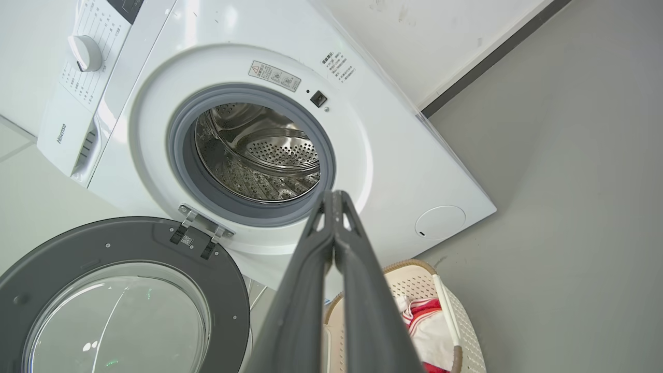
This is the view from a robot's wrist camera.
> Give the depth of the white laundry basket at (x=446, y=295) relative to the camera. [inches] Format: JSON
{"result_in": 16.5}
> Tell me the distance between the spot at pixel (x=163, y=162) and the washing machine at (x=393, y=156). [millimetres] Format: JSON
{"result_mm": 472}
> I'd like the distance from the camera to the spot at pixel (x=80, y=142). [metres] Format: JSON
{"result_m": 0.486}
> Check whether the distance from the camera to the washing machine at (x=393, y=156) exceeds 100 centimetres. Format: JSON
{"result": false}
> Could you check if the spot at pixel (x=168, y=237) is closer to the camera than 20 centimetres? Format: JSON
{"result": false}
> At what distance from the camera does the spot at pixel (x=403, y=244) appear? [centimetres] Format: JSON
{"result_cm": 63.9}
